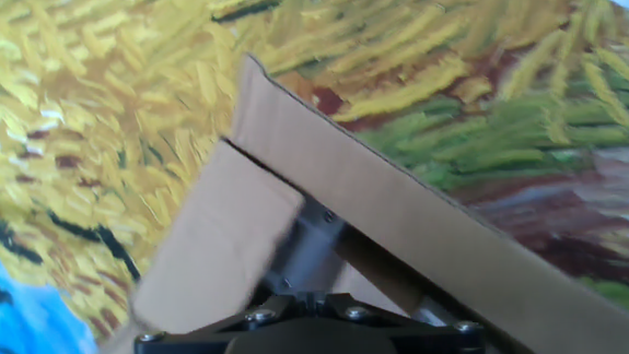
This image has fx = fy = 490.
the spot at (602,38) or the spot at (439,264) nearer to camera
The spot at (439,264).
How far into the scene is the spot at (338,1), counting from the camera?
About 382 mm.
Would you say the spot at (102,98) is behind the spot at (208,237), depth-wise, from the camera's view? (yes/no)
Yes.
